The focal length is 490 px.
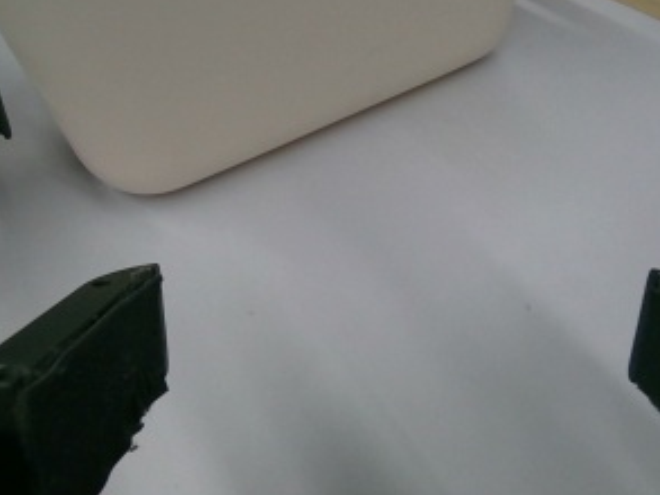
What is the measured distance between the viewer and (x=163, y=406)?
167 millimetres

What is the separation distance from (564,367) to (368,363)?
0.225ft

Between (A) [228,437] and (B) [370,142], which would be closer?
(A) [228,437]

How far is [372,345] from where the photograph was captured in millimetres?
177

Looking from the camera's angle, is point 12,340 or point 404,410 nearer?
point 12,340

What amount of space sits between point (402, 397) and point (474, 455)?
0.094 ft

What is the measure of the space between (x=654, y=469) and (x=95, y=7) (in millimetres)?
223

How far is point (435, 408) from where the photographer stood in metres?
0.162

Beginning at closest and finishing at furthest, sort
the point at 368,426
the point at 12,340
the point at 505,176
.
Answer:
the point at 12,340, the point at 368,426, the point at 505,176

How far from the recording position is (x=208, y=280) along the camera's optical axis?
0.651 ft

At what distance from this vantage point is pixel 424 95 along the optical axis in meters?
0.269

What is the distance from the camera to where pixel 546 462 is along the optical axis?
0.149 meters

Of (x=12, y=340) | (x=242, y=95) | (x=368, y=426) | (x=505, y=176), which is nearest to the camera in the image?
(x=12, y=340)

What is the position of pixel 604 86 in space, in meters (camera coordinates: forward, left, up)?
(0.270, -0.156, 0.091)

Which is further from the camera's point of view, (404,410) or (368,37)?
(368,37)

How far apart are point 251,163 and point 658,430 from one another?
0.642ft

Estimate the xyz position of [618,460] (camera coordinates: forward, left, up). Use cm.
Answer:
(14.9, -9.0, -6.6)

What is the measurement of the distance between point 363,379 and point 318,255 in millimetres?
57

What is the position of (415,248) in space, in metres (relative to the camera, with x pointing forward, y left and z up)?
(0.203, -0.036, 0.000)

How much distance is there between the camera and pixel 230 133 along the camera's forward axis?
0.695ft

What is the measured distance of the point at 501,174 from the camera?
0.229m

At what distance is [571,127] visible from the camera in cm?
24.9

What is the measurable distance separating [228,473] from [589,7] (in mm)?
361
